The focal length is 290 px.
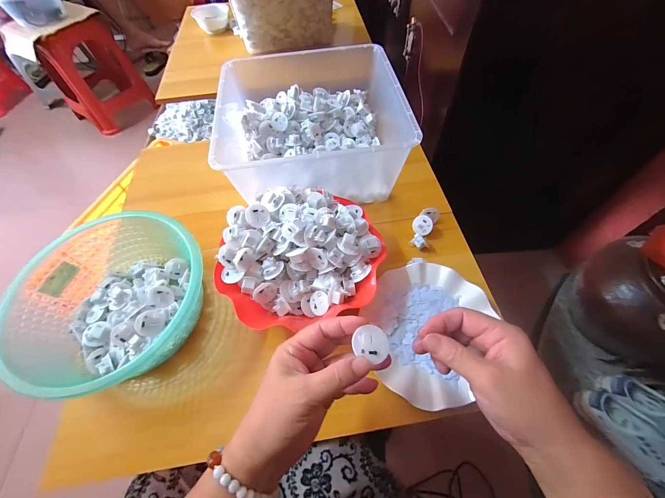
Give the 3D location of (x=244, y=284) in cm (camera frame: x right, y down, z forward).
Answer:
(-11.8, 4.8, 38.9)

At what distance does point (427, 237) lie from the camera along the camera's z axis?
1.607 feet

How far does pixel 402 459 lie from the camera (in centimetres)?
120.1

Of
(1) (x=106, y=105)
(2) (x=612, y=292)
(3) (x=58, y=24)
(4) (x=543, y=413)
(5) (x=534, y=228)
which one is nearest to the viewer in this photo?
(4) (x=543, y=413)

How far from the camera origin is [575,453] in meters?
0.20

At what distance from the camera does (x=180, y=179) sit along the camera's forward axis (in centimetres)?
77.4

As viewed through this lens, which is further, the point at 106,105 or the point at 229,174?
the point at 106,105

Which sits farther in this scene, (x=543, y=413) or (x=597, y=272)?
(x=597, y=272)

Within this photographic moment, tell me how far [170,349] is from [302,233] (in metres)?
0.23

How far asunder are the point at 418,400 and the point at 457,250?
0.24 meters

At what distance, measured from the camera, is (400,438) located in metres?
1.23

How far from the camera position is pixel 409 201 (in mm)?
573

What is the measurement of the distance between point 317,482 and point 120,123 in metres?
1.91

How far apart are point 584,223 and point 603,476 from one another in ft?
3.08

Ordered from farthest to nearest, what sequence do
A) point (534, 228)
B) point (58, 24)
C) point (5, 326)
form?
1. point (58, 24)
2. point (534, 228)
3. point (5, 326)

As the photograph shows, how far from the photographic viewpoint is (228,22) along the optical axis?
0.94 m

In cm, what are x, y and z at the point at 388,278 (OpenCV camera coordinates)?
(8.3, 4.5, 43.2)

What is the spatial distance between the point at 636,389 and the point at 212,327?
97.8 centimetres

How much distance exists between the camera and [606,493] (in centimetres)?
19.6

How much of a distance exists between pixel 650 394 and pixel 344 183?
0.87 meters

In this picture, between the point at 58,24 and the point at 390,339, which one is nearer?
the point at 390,339

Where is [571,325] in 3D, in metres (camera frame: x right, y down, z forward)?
(0.658, 0.211, 0.800)

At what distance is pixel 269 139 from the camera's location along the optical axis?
0.54m
